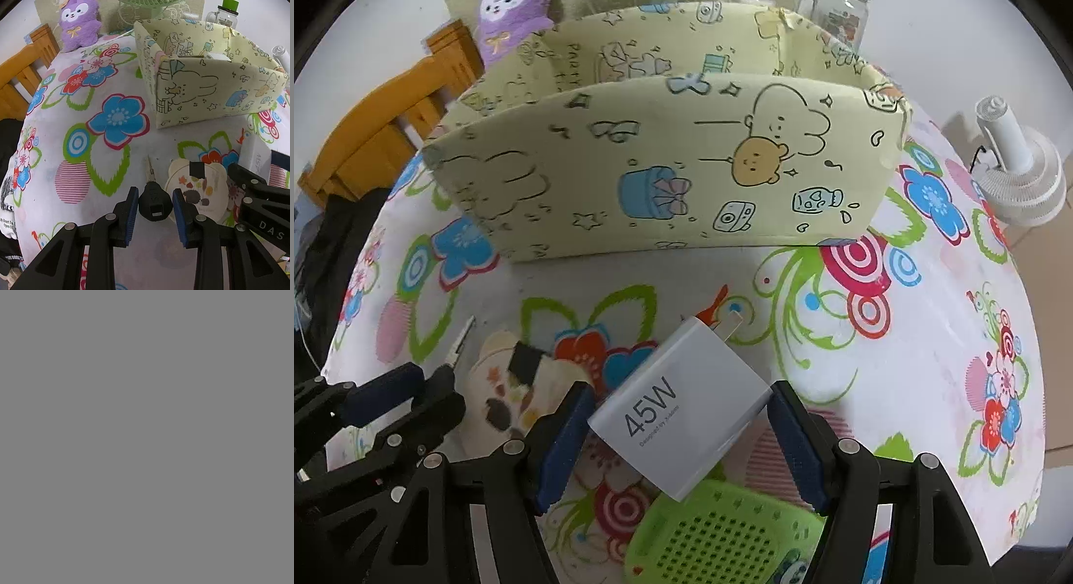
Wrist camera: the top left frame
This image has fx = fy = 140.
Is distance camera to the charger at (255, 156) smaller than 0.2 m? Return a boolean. True
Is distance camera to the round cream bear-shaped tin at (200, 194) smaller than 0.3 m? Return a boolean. True
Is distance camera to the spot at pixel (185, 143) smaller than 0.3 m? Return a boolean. True
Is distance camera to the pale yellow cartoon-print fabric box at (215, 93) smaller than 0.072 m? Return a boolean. False
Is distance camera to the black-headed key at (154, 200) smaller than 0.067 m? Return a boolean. False
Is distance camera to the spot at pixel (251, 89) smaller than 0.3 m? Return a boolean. True
